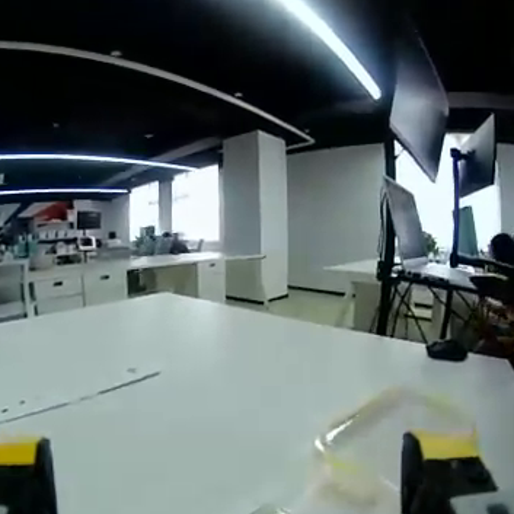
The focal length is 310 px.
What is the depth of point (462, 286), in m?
0.529
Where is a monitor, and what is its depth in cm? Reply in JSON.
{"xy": [418, 114], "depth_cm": 57.6}
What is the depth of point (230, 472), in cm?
26.8
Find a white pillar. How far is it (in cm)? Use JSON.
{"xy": [254, 191], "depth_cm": 416.0}
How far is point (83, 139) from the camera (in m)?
3.720
